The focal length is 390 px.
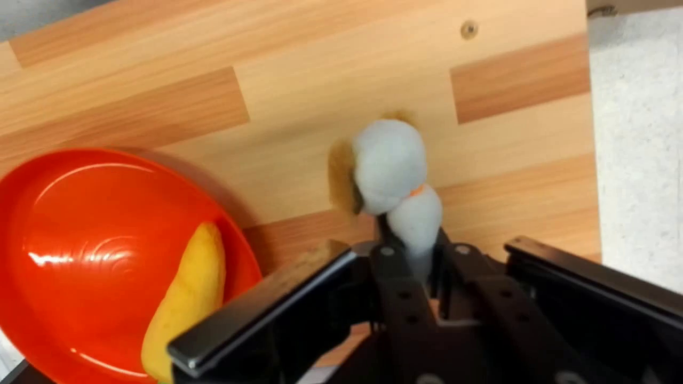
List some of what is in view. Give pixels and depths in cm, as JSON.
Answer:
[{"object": "animal plush toy", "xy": [391, 162], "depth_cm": 14.0}]

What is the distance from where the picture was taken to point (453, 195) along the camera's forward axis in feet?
0.723

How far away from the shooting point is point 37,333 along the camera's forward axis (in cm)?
26.9

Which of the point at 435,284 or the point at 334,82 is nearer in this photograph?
the point at 435,284

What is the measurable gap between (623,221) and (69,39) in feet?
3.059

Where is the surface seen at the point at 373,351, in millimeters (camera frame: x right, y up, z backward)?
(7, -35, -87)

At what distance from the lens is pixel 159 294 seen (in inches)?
10.10

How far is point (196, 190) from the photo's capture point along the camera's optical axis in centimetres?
22.7

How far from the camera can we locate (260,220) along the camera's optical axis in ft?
0.774

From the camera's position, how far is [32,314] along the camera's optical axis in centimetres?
26.7

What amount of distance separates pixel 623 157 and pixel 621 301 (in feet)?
2.663

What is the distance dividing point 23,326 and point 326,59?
0.887ft

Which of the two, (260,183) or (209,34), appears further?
(260,183)

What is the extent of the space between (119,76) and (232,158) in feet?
0.245

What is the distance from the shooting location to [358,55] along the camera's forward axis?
0.201m

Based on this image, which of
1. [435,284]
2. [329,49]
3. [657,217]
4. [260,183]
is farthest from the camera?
[657,217]

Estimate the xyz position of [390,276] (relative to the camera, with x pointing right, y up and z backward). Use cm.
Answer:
(1.4, -2.3, -11.0)

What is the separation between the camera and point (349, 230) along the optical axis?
0.233 m
